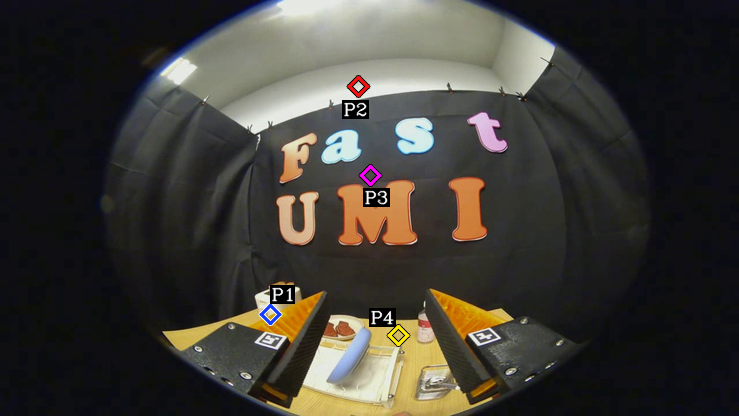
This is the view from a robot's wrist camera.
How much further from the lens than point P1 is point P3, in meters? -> 0.301 m
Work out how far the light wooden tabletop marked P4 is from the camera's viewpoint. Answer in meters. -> 0.532 m
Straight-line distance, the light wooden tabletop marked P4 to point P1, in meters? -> 0.453 m
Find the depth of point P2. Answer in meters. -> 0.971 m
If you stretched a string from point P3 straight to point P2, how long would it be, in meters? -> 0.801 m
